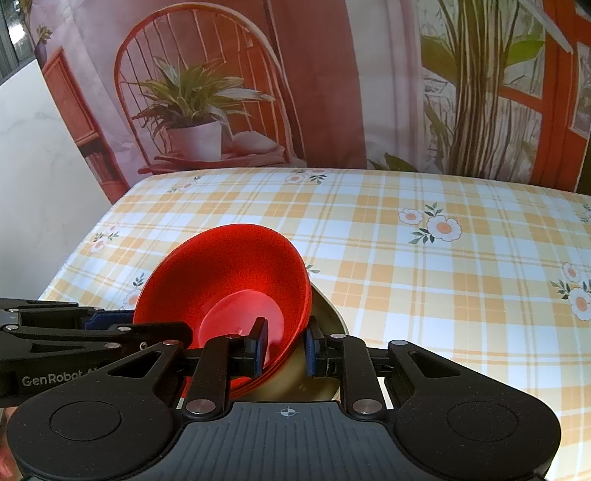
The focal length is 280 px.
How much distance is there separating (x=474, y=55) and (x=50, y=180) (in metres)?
1.23

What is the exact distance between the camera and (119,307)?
11.09 inches

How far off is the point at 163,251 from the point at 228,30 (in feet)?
1.19

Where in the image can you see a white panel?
[33,162]

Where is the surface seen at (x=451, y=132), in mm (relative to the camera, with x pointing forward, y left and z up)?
(368, -241, 169)

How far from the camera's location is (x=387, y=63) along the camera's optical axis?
332 millimetres

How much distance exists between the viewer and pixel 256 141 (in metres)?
0.52

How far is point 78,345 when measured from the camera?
8.5 centimetres

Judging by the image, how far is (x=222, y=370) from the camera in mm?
72

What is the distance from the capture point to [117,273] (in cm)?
32.6

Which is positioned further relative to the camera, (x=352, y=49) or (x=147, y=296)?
(x=352, y=49)

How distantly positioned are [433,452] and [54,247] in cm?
122.9

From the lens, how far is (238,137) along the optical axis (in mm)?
517

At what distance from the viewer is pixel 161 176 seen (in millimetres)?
521

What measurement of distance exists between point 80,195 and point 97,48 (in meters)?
0.63

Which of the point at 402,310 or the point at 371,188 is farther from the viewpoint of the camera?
the point at 371,188

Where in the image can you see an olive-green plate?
(330,318)

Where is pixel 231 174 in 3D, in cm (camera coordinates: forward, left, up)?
(45.5, 10.6, 11.0)
